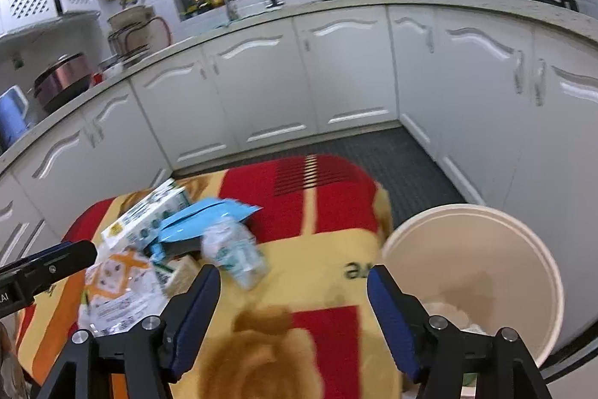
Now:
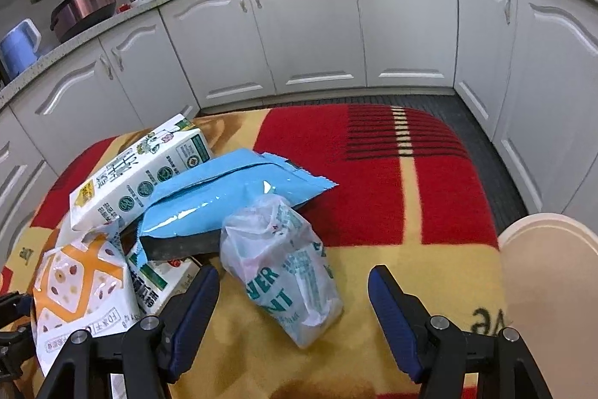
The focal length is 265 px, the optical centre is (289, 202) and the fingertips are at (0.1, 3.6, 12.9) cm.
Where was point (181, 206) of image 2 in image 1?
[178, 227]
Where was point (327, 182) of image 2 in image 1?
[257, 208]
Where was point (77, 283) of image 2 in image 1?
[119, 276]
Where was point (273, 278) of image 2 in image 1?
[226, 251]
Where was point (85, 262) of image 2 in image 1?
[126, 262]
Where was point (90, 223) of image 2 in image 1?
[124, 243]
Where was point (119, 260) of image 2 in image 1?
[147, 260]
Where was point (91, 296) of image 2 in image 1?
[129, 283]
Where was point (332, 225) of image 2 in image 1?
[263, 232]
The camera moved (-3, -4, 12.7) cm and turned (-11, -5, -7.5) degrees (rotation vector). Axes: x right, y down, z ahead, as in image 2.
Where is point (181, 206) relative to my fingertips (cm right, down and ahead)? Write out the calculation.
In image 1: (178, 227)
Lens distortion: small
With the camera's turn undone = (178, 227) rotated by (11, 5, 7.5) degrees = (205, 163)
Parallax in y = 163 − 206 = -43 px
Pixels from centre = 163 − 202 = -39 px
Depth = (focal length × move down − pixels from centre × move ahead) / parallax = (265 × (-4) − (-39) × 12.7) / (-43) = (-1060 − (-495.3)) / (-43) = -564.7 / (-43) = 13.1 cm
Right of the camera ≈ -5.7 cm
Down from the camera ≈ 0.2 cm
From the fingertips = (right, down, depth) − fingertips = (-5.7, 0.2, 13.1) − (0.1, 3.6, 12.9) = (-5.8, -3.4, 0.2) cm
If I closed now, would that point be between the fingertips? no
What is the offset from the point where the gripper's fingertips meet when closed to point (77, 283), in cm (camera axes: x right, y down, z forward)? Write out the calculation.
In image 1: (119, 276)
Lens distortion: too large to triangulate
Depth by eye ≈ 11.4 cm
Right of the camera ≈ -12.6 cm
Down from the camera ≈ 4.8 cm
From the fingertips = (right, down, depth) − fingertips = (-12.6, 4.8, 11.4) − (0.1, 3.6, 12.9) = (-12.7, 1.2, -1.5) cm
If I closed now, would that point be between the fingertips? no
